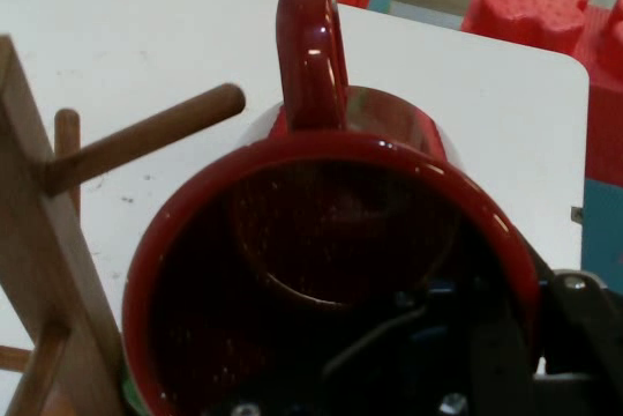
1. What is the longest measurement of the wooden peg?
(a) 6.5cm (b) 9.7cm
(a) 6.5cm
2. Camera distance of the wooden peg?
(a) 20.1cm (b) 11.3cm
(a) 20.1cm
